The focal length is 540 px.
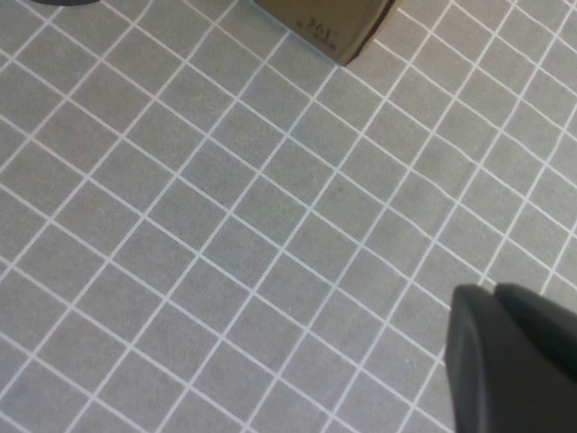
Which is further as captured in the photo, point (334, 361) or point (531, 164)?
point (531, 164)

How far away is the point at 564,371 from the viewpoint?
0.260ft

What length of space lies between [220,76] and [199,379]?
0.744 ft

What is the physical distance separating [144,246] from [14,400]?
126mm

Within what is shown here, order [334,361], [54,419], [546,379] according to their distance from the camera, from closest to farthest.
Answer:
[546,379] → [54,419] → [334,361]

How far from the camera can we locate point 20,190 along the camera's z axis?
376 mm

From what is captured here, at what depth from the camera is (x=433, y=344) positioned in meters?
0.41

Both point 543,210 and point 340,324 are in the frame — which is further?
point 543,210

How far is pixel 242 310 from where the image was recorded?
0.39 m

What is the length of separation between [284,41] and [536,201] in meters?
0.25

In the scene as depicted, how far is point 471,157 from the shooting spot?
1.480ft

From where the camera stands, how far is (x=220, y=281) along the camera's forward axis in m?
0.39

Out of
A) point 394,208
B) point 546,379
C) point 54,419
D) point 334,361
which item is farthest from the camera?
point 394,208

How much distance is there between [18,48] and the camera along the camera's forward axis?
1.302 feet

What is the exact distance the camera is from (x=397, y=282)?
1.363 ft

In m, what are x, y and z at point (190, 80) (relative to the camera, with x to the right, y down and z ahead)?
(-0.069, -0.109, 0.417)

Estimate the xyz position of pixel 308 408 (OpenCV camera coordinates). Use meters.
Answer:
(0.020, 0.130, 0.383)

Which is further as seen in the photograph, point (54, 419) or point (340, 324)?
point (340, 324)

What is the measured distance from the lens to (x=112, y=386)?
0.36 meters

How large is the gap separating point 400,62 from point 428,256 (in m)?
0.16

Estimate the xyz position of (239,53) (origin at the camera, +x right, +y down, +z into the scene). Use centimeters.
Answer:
(-3.3, -13.3, 43.0)

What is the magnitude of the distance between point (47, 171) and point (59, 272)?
0.236ft

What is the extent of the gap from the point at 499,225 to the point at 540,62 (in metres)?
0.16
